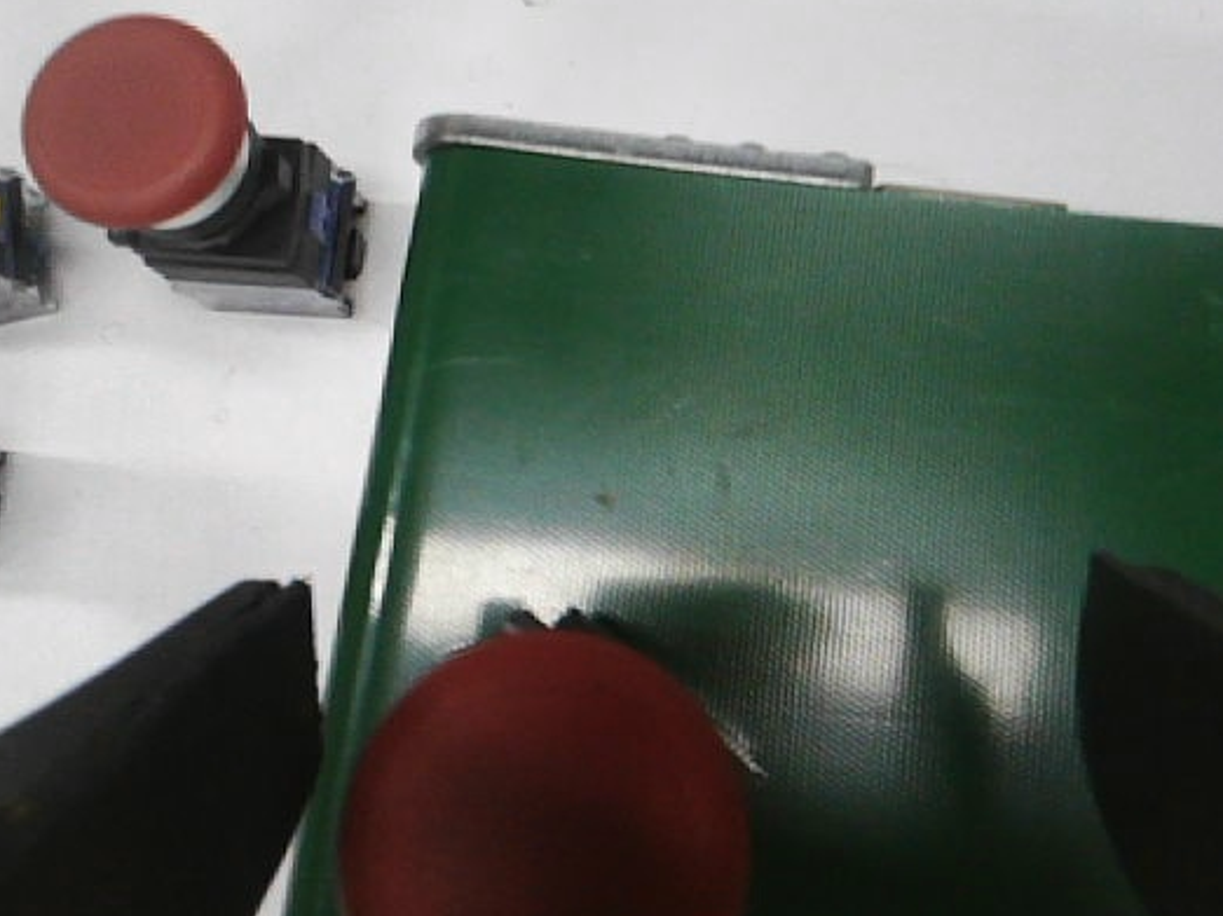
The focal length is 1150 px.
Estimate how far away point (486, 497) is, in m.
0.186
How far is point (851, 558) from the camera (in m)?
0.183
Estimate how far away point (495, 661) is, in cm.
11.1
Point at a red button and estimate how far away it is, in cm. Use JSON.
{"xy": [134, 120], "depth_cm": 19.5}
